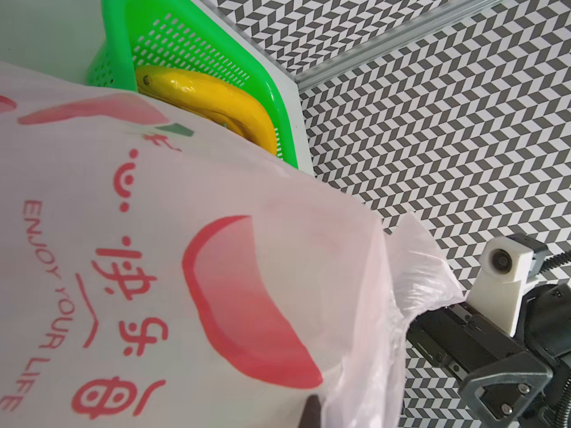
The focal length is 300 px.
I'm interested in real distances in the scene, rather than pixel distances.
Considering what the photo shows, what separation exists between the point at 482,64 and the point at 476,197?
0.27 metres

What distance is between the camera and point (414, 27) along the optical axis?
69.0 centimetres

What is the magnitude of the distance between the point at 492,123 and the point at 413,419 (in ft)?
2.31

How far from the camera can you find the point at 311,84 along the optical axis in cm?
82.9

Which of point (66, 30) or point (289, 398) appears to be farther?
point (66, 30)

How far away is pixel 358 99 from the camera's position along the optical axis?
781 millimetres

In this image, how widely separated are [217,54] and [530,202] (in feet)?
2.16

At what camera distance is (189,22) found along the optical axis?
33.6 cm

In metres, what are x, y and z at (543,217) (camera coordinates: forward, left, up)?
(0.588, -0.548, -0.005)

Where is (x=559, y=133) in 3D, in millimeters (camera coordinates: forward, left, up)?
(577, -562, 157)

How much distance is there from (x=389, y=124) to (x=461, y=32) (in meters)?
0.23

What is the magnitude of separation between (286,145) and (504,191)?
19.90 inches

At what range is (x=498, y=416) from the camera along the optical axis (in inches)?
8.24

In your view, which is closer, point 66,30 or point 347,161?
point 66,30

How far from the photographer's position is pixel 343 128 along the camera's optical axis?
31.56 inches

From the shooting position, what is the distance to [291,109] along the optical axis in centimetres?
75.7

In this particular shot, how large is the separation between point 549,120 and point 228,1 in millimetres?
659

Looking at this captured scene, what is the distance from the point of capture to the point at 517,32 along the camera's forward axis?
0.61 meters

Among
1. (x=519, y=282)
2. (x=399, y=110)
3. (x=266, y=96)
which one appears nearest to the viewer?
(x=519, y=282)

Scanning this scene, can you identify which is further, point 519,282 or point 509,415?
point 519,282

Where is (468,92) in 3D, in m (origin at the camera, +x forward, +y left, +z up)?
(0.658, -0.414, 0.255)

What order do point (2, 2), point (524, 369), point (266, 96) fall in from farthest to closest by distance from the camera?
point (266, 96) > point (2, 2) > point (524, 369)

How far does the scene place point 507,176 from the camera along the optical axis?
621 mm
